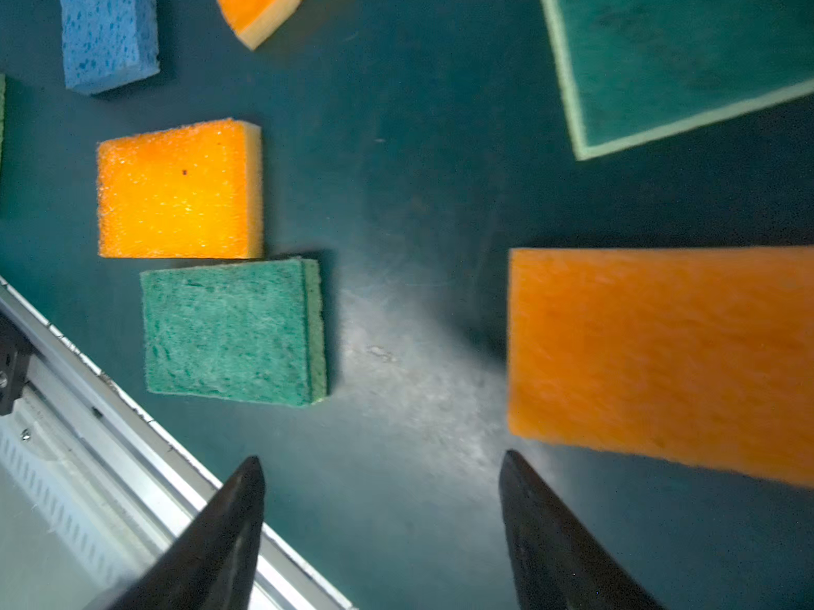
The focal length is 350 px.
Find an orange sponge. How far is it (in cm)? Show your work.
Position in the image: (692, 357)
Opposite edges: (689, 250), (689, 464)
Size in pixels = 464 - 250 = 214 px
Physical size ≈ 6.7 cm
Depth = focal length * physical size / size in pixels = 350 * 6.7 / 214 = 11.0 cm
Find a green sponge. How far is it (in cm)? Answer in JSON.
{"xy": [231, 320], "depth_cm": 19.6}
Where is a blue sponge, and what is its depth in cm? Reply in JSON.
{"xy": [109, 15], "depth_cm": 22.5}
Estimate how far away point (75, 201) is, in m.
0.270
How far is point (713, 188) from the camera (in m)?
0.128
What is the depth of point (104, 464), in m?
0.270
